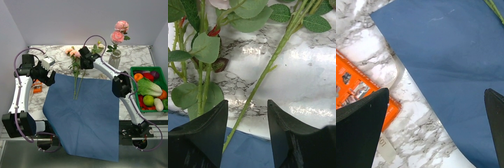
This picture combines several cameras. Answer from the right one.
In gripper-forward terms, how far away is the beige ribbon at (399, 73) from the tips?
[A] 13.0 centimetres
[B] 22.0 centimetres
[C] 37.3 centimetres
A
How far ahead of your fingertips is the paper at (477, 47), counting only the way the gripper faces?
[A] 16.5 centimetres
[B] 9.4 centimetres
A
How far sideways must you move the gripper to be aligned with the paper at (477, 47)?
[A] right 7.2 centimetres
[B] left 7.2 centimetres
A
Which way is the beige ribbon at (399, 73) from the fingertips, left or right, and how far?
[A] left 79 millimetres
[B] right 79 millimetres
A
